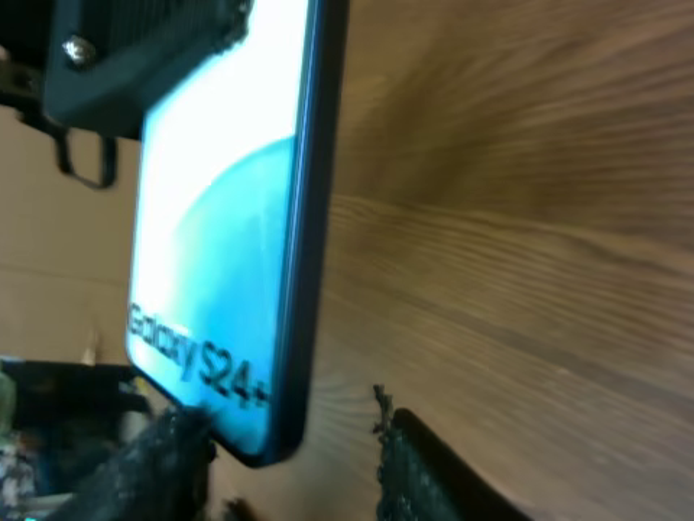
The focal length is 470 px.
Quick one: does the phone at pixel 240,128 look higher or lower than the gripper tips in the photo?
Higher
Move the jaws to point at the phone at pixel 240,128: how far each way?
Left by 0.011 m and up by 0.057 m
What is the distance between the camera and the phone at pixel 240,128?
0.088 m
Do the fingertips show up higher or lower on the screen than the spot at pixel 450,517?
Higher
